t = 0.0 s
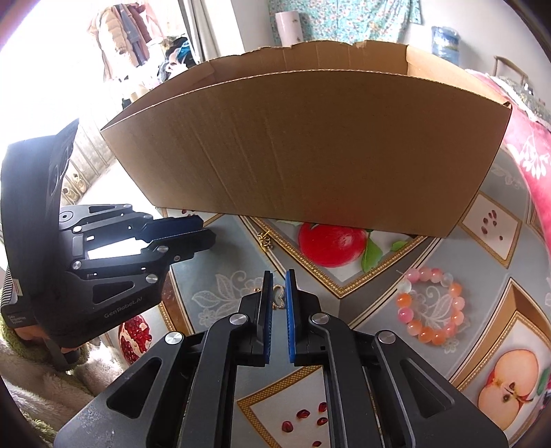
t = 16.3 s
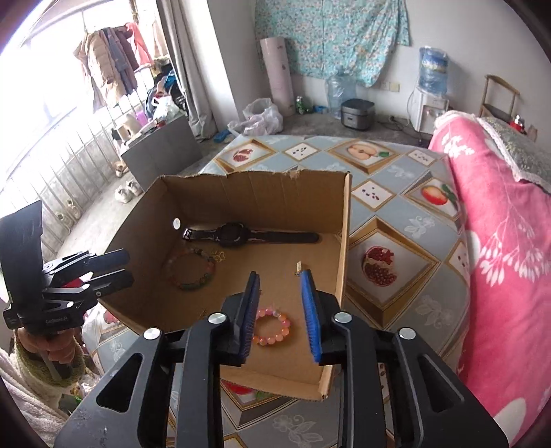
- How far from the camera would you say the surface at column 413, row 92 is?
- Close to 1252 millimetres.
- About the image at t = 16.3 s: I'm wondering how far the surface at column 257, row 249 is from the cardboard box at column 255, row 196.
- About 80 millimetres apart.
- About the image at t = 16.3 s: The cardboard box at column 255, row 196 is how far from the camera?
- The depth is 299 millimetres.
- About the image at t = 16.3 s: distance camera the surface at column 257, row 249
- 321 millimetres from the camera.
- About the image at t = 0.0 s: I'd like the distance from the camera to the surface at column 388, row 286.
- Roughly 121 millimetres from the viewpoint.
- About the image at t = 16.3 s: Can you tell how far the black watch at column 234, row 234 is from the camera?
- Roughly 328 millimetres.
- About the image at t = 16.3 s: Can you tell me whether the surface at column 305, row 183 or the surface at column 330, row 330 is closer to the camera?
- That's the surface at column 330, row 330.
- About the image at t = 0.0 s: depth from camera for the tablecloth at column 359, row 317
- I'd estimate 114 millimetres.
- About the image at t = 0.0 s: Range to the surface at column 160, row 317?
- Estimated at 134 millimetres.
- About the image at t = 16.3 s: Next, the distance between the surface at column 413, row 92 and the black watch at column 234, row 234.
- 1873 millimetres or so.
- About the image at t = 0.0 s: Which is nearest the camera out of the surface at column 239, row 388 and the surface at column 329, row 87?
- Pretty sure it's the surface at column 329, row 87.
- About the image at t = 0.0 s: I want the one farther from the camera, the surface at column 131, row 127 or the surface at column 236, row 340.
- The surface at column 131, row 127 is more distant.
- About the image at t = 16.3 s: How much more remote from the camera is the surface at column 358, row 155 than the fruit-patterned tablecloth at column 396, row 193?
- 95 millimetres more distance.
